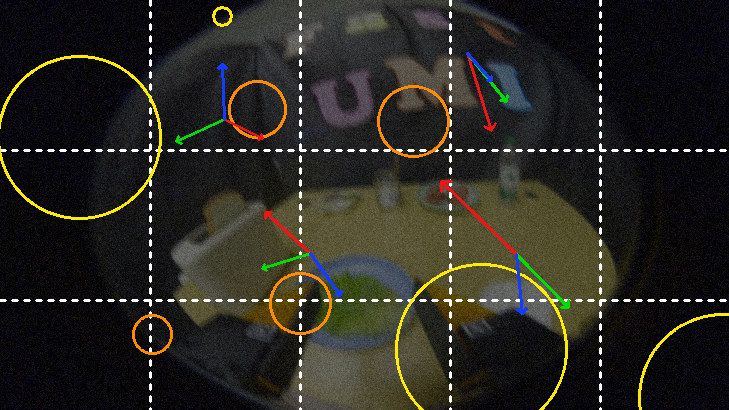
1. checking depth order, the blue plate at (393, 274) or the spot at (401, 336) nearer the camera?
spot at (401, 336)
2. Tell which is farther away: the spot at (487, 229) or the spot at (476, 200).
spot at (476, 200)
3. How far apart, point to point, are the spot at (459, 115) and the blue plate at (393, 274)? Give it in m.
0.812
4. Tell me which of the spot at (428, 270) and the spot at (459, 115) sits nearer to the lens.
spot at (428, 270)
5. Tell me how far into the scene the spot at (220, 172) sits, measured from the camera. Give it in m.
0.687
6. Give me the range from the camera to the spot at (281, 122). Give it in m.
0.888
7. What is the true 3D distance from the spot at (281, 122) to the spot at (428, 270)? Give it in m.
1.114
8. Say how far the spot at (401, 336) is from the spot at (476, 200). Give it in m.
0.476
